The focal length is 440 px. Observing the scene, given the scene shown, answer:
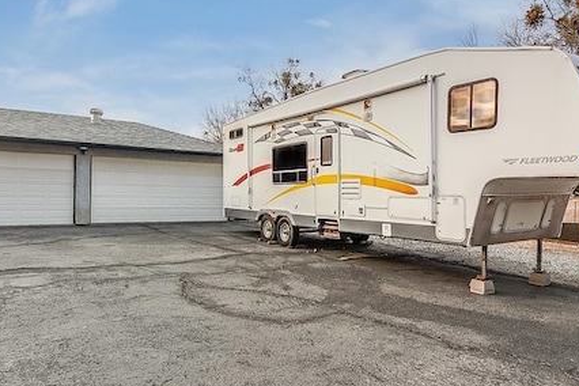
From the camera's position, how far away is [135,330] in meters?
4.34

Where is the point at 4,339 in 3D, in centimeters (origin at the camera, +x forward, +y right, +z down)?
(400, -261, 134)

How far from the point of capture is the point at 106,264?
7.86 m

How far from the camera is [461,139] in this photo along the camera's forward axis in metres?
5.92

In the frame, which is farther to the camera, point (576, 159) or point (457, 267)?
point (457, 267)

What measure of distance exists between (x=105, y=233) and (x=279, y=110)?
6873mm

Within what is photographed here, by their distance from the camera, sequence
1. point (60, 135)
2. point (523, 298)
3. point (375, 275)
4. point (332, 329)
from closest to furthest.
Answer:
point (332, 329) → point (523, 298) → point (375, 275) → point (60, 135)

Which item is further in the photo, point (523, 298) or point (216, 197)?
point (216, 197)

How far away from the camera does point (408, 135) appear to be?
22.0 ft

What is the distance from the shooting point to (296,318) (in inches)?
190

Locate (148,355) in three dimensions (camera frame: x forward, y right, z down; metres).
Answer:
(3.69, -1.19, 1.38)

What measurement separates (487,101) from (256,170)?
6074mm

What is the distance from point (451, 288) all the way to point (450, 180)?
1.60 metres

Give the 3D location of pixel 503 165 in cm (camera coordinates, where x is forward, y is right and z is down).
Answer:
(545, 262, -33)

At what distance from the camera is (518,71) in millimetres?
5402

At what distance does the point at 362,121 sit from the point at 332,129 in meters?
0.82

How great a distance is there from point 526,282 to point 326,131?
168 inches

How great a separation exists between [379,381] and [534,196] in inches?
166

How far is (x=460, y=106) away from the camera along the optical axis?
5.96m

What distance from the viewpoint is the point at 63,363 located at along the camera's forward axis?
349 cm

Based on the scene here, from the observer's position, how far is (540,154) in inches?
201

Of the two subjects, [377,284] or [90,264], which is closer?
[377,284]

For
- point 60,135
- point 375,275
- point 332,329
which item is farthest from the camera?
point 60,135
